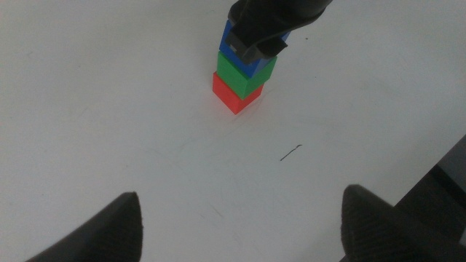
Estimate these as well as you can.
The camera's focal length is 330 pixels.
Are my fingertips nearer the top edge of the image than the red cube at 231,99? nope
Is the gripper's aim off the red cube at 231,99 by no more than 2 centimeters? nope
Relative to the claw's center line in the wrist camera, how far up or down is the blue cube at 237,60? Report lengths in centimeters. 1.2 centimeters up
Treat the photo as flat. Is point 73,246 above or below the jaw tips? below
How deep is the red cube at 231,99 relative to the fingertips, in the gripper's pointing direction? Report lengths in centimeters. 31.1 centimeters
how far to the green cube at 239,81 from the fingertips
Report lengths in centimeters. 26.4 centimeters
